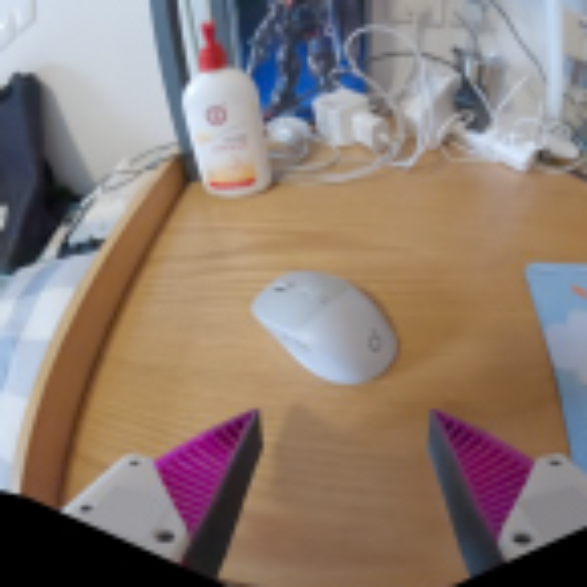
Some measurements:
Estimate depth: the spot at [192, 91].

About 0.300 m.

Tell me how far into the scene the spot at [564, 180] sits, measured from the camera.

About 0.366 m.

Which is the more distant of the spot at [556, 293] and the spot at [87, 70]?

The spot at [87, 70].

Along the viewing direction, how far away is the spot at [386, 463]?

About 0.196 m.

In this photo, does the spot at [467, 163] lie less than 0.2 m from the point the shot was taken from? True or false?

False.

